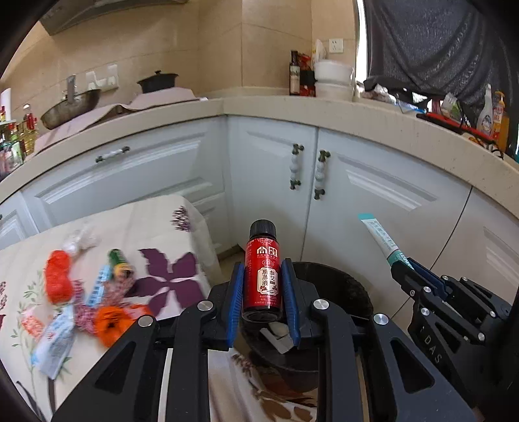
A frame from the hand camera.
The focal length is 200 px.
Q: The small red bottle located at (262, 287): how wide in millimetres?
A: roughly 19 millimetres
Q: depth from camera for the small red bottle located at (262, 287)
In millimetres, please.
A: roughly 99 millimetres
